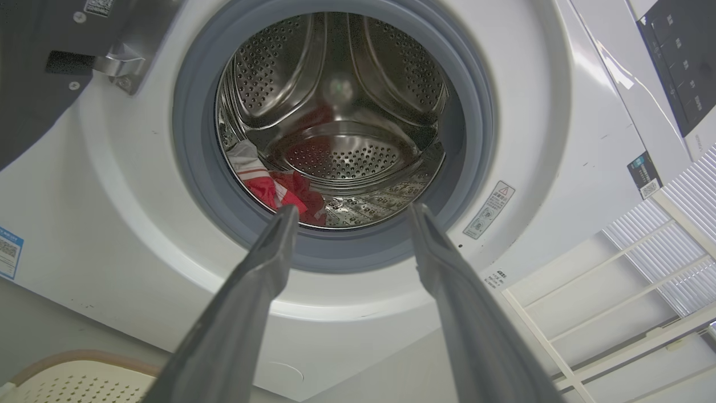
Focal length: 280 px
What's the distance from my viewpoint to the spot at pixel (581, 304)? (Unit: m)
around 2.22 metres
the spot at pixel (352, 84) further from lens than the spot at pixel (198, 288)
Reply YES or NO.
YES
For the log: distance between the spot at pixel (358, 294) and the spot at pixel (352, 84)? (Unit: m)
around 0.45 metres
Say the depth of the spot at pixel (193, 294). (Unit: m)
around 0.39 metres
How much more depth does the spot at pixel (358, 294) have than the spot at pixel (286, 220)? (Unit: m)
around 0.33 metres
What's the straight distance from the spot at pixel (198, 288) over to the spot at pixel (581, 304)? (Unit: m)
around 2.82 metres
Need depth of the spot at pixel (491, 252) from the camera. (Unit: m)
around 0.37 metres
